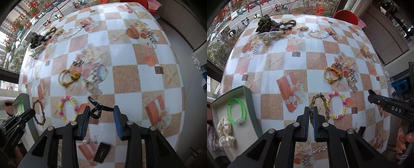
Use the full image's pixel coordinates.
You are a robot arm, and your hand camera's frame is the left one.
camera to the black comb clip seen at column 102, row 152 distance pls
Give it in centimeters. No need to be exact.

16 cm

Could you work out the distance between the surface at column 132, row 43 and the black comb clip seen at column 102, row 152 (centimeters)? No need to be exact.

30 cm

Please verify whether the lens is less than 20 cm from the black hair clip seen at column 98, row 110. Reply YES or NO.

YES

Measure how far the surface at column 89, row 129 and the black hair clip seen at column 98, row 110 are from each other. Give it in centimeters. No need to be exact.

10 cm

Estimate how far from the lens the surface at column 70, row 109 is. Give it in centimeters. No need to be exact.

19 cm

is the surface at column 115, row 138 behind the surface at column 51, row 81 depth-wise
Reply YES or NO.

NO

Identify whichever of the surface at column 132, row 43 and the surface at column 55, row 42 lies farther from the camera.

the surface at column 55, row 42

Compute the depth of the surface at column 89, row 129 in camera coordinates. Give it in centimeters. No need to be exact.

17 cm

